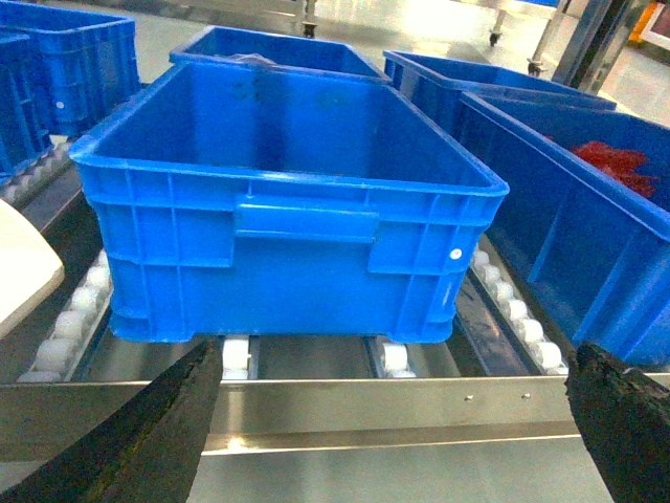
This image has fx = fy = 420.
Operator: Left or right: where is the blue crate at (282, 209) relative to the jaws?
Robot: I'm going with left.
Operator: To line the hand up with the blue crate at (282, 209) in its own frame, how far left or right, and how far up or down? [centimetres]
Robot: It's 5.2 cm left and 4.4 cm down.
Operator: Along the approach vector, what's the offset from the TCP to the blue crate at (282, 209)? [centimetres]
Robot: 19.1 cm ahead.
